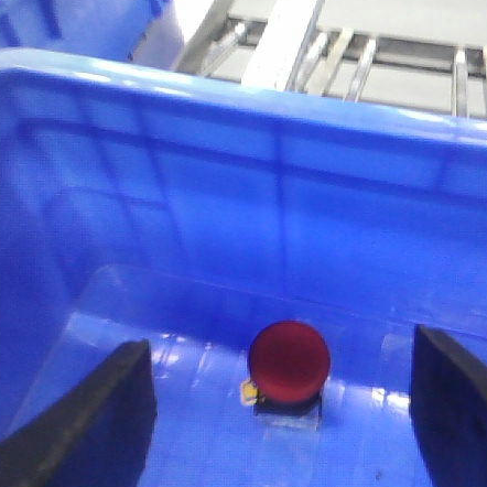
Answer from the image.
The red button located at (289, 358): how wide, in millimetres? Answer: 36 millimetres or so.
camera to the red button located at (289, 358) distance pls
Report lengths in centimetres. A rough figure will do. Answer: Around 24 centimetres.
